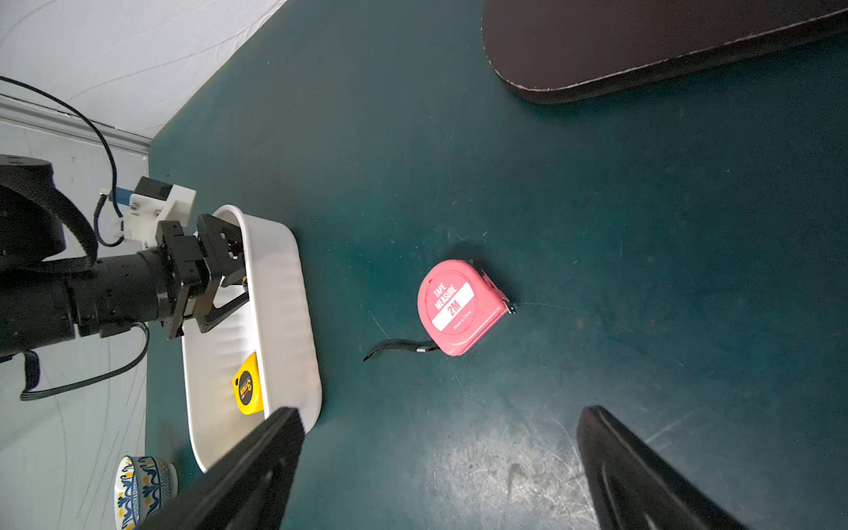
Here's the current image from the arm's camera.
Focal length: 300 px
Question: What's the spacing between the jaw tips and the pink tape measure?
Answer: about 120 millimeters

